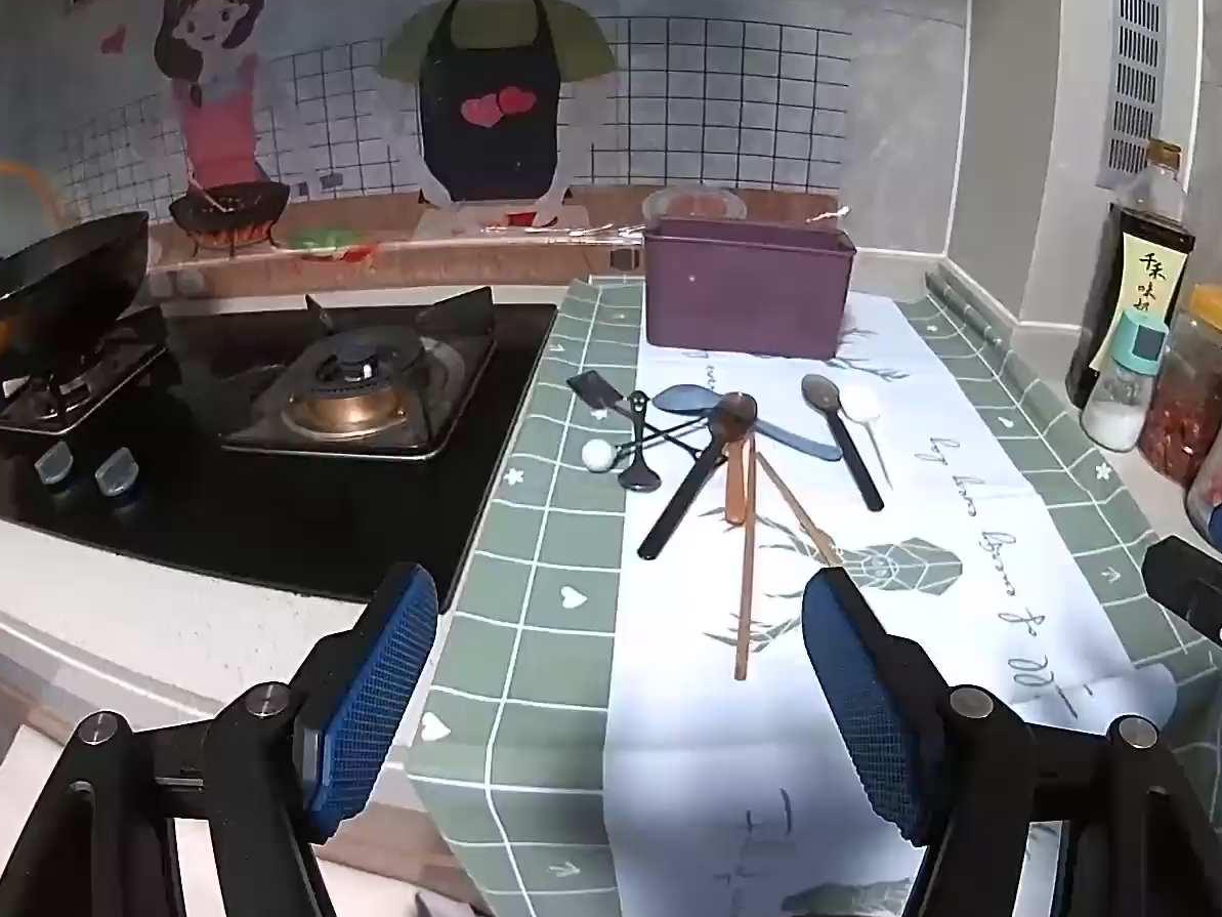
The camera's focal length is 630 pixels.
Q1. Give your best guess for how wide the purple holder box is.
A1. 17.9 cm.

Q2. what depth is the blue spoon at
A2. 48.2 cm.

